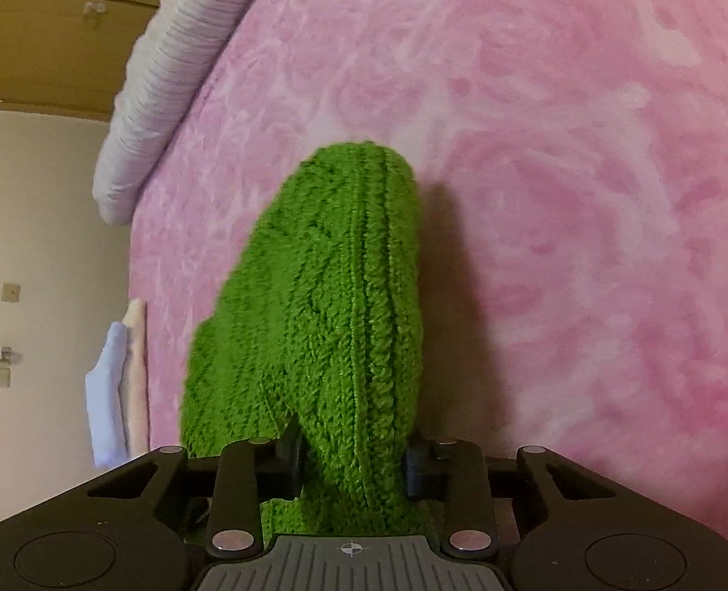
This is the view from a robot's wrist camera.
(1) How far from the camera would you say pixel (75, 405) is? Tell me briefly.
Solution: Estimated at 4.3 feet.
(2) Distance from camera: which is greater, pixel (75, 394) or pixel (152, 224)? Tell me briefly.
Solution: Looks like pixel (75, 394).
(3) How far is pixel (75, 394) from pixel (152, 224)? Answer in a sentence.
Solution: My estimate is 3.4 feet.
